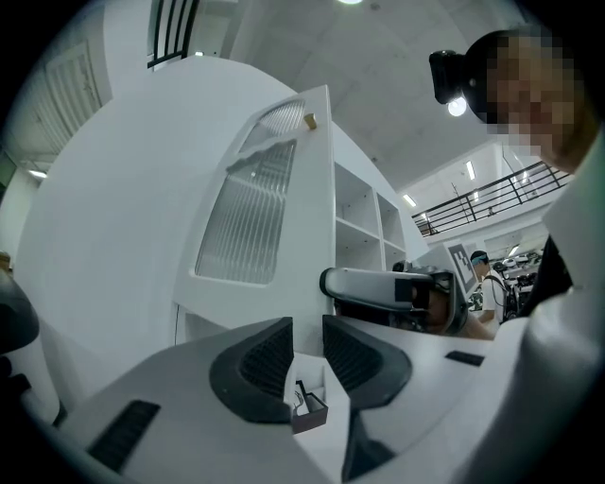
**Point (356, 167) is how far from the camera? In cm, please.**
~123.0 centimeters.

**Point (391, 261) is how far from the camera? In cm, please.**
~79.5 centimeters.

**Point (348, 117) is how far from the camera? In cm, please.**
~335.3 centimeters.

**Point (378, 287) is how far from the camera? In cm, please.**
~10.5 centimeters.

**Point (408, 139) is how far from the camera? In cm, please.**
~332.7 centimeters.

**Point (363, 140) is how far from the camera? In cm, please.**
~381.7 centimeters.

